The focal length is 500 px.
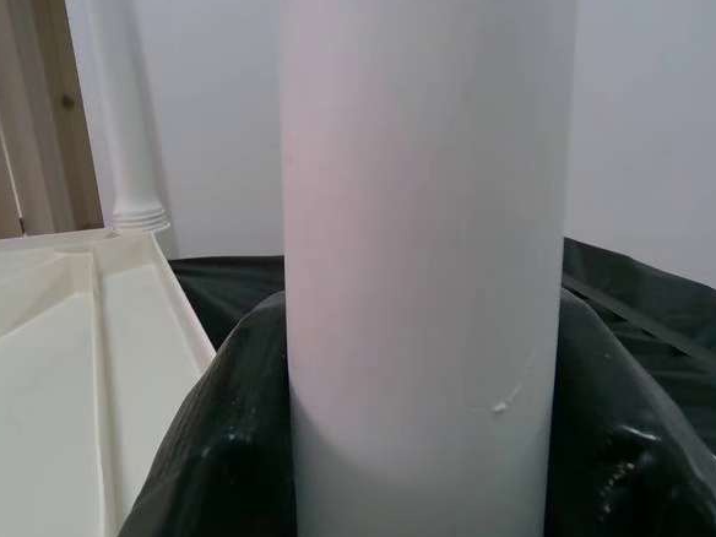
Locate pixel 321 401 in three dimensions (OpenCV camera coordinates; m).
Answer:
(-0.004, 0.016, 0.060)

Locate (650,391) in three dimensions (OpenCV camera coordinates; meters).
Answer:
(0.034, 0.014, 0.057)

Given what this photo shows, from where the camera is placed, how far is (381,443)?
0.188 feet

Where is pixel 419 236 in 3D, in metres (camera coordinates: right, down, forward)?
(0.007, -0.004, 0.054)

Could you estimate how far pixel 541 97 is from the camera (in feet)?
0.181

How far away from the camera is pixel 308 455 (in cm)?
6.2

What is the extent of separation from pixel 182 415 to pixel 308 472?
0.68 inches

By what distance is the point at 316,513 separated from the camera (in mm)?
63

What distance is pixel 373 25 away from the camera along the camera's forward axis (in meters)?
0.053

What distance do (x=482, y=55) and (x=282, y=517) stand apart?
59 mm

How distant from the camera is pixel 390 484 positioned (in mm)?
58

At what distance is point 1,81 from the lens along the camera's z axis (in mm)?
828

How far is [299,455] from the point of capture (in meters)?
0.063

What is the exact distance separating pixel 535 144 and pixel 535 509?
0.045 meters

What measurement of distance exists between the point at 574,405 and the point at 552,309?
0.011 metres

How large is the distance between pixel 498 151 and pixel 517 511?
4.4cm

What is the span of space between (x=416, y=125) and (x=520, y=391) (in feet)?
0.108

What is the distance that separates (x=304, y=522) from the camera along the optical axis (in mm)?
65
